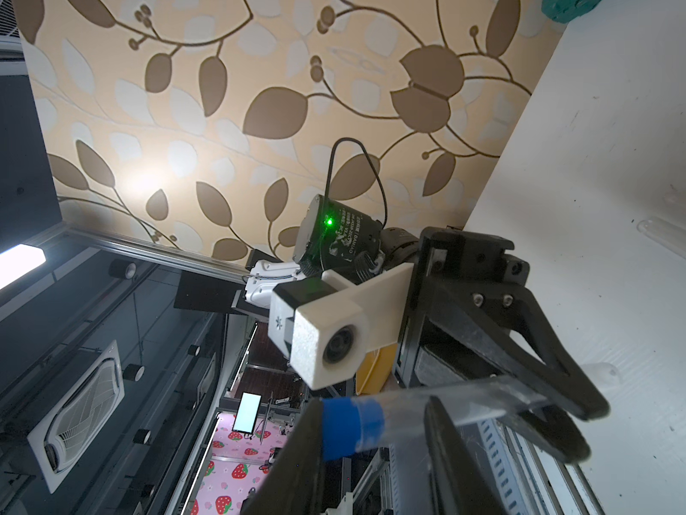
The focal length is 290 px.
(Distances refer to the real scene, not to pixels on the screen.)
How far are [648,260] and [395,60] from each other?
0.512m

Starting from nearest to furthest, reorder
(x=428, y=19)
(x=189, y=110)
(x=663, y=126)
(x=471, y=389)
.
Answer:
(x=471, y=389)
(x=663, y=126)
(x=428, y=19)
(x=189, y=110)

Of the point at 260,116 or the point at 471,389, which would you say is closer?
the point at 471,389

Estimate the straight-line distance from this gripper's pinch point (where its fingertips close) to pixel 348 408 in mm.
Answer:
12

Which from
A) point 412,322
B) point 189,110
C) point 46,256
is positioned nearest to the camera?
point 412,322

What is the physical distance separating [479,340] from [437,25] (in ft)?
1.962

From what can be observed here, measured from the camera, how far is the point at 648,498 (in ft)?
0.708

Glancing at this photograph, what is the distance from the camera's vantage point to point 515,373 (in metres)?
0.119

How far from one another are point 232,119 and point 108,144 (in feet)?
0.989

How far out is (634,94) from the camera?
0.289m

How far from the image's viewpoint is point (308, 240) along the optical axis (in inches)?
9.87

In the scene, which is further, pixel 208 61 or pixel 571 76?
pixel 208 61

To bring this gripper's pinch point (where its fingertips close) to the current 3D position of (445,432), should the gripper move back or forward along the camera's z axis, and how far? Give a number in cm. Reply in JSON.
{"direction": "back", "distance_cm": 1.9}

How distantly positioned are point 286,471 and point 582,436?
0.126 m

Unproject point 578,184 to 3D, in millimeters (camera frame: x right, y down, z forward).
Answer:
(302, -87, 339)

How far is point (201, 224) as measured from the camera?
0.793 metres

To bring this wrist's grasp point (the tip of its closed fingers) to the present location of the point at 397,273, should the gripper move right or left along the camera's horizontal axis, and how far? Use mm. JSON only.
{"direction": "right", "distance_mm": 24}

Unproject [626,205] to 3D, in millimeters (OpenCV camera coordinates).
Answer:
(300, -51, 276)

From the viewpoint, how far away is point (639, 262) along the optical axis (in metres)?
0.253

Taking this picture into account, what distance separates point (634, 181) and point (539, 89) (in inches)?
10.51

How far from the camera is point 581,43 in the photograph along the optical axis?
14.95 inches

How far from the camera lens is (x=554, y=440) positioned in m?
0.115

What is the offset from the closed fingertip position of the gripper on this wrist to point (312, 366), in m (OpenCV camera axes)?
(-0.023, -0.003, 0.039)

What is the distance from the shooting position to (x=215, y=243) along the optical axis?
82.1 cm

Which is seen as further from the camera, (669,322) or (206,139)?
(206,139)

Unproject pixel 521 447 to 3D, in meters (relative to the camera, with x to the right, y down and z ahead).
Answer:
(0.227, 0.225, 0.348)

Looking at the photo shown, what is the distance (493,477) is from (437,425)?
16.75 inches
